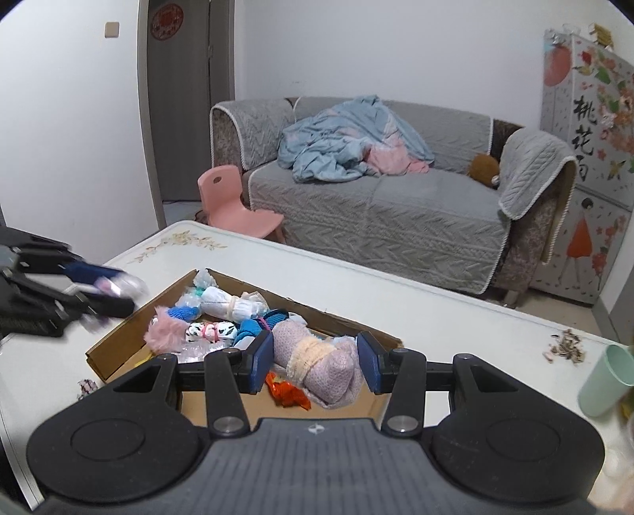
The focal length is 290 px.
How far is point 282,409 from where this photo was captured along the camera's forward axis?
0.29 m

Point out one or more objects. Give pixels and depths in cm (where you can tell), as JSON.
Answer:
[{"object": "white table", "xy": [436, 309], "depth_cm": 43.2}, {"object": "mint cup", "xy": [606, 380]}, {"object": "grey sofa", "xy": [396, 197], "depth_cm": 111.6}, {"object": "box", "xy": [118, 337], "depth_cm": 31.5}]

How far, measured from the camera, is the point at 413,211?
3.535 ft

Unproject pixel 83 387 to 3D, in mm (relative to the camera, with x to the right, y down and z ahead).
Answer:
(-279, 140, 251)

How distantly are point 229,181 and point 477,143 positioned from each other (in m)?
1.27

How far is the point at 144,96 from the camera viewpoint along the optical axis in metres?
1.17

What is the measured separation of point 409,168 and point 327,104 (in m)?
0.66

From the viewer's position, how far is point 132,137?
1.20 m

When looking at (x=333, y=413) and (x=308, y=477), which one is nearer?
(x=308, y=477)

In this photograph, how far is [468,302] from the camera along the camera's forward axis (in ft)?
1.45

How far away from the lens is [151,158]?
4.467 ft

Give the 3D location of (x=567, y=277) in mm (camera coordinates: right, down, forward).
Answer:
(1250, 31, 1058)

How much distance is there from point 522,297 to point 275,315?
4.350 ft

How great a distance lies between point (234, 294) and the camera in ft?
1.37

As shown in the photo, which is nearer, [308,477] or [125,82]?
[308,477]

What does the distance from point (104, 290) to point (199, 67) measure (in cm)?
221.2

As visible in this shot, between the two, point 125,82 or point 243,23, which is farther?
point 243,23

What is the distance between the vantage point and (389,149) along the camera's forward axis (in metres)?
1.32
